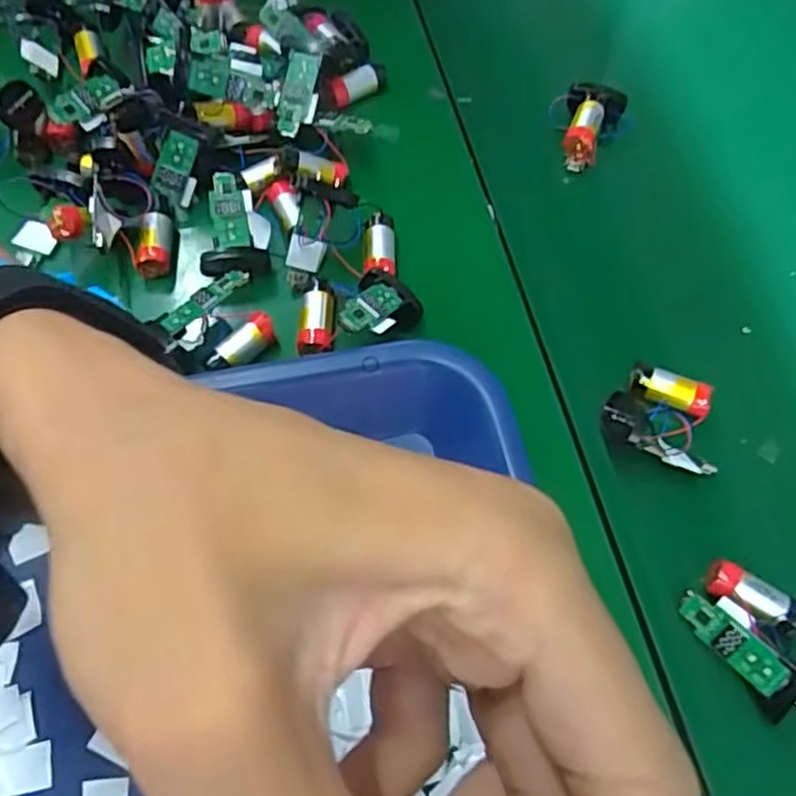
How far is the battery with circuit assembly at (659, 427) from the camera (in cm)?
32.3
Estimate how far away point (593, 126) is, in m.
0.388
